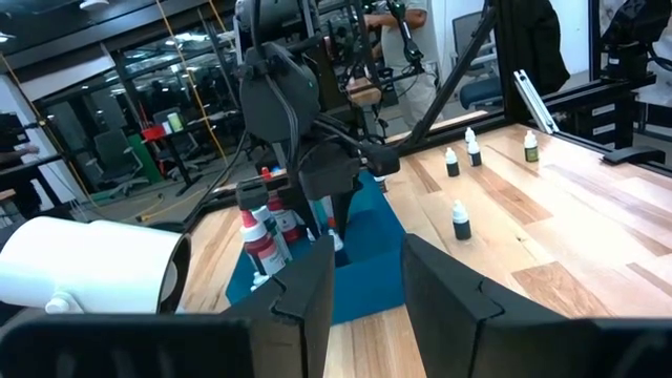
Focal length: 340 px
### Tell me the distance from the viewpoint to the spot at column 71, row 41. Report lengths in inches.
The depth is 149.1 in.

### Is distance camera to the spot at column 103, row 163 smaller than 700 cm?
Yes

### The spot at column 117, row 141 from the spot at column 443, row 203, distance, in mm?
Straight line: 4260 mm.

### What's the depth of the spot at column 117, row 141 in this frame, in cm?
About 379.1 cm from the camera.

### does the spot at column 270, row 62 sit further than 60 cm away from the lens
No

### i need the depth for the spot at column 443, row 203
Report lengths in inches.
I'd say 20.0 in.

